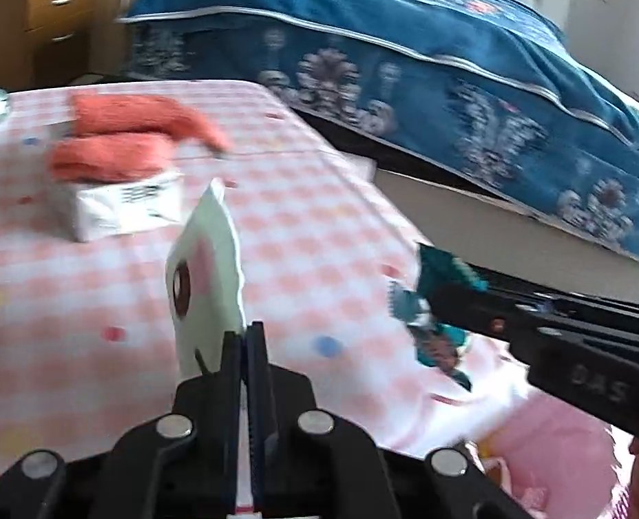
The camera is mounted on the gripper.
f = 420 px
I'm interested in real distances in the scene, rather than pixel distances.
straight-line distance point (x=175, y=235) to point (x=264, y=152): 5.8 inches.
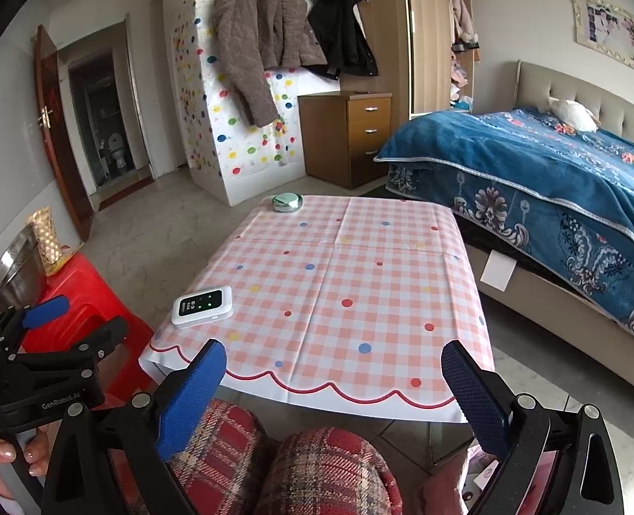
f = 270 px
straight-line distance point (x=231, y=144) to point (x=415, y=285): 56.0 inches.
